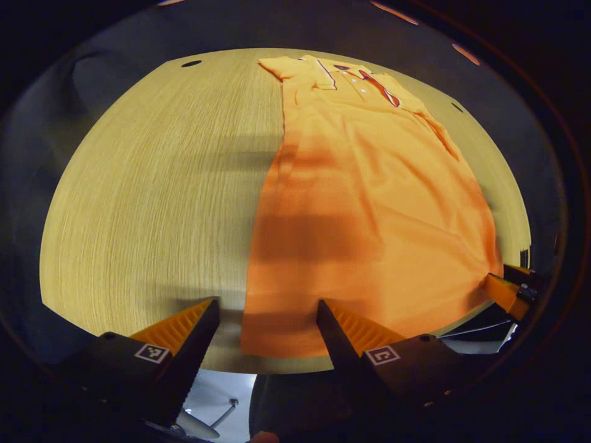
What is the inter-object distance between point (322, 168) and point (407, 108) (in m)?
0.276

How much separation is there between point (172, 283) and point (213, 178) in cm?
11.6

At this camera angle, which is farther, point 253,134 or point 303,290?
point 253,134

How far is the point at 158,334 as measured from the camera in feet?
0.243

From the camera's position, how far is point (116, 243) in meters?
0.135

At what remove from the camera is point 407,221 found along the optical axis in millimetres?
180

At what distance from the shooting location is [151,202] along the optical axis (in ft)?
0.509

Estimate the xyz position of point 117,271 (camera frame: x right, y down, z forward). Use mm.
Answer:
(-169, 55, 126)

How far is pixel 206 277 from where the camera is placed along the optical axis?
5.51 inches

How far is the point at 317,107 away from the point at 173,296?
0.300 m

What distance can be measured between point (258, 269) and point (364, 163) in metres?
0.163

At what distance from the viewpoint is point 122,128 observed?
193 millimetres

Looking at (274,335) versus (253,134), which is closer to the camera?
(274,335)

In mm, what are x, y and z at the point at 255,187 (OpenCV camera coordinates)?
(-35, -35, 173)

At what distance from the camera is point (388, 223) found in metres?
0.177

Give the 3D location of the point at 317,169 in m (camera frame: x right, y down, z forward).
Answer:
(0.023, -0.058, 0.188)

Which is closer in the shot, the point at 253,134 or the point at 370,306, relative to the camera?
the point at 370,306

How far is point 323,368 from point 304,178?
202 millimetres

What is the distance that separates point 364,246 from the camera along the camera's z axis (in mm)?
164

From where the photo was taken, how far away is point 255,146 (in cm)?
19.2

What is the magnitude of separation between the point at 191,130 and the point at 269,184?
140 mm
